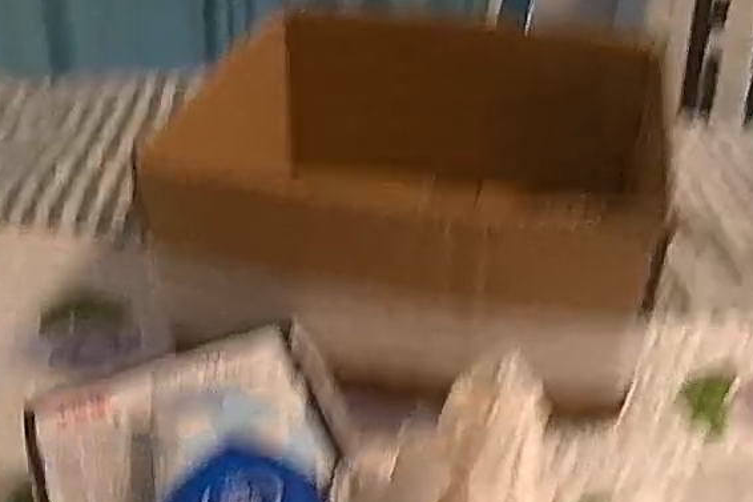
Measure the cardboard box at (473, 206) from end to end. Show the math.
True size ≈ 20.2 cm
Opposite edges: (135, 168), (668, 228)
Size in pixels = √((668 - 135)² + (228 - 168)²) = 536 px
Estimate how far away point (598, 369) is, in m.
0.322
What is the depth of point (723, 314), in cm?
40.7
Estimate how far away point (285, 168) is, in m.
0.478
